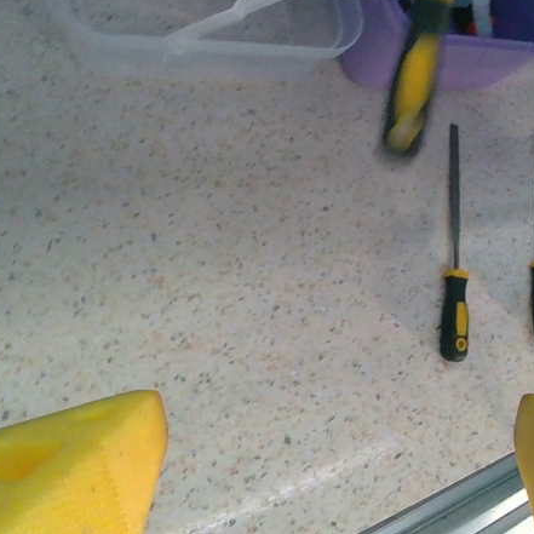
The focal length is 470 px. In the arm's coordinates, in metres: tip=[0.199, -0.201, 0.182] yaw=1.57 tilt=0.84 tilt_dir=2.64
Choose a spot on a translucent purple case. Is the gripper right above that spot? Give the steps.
Translucent purple case: pixel (515, 45)
Where the gripper would land: (184, 382)
Gap right in the image ~ 0.176 m
Gap up in the image ~ 0.207 m
Image right, in the arm's axes = (cos(yaw), sin(yaw)) = (cos(1.57), sin(1.57)) = (0.001, 1.000)
Image up, in the arm's axes = (-sin(yaw), cos(yaw)) = (-1.000, 0.001)
Move = gap right * image right + gap up * image up = 0.176 * (0.001, 1.000) + 0.207 * (-1.000, 0.001) = (-0.207, 0.176) m
Target = tip + move = (0.199, -0.201) + (-0.207, 0.176) = (-0.008, -0.025) m
Length of the move = sqrt((-0.207)**2 + 0.176**2) = 0.272 m
Lined up (within 0.02 m)? 0.272 >= 0.02, so no
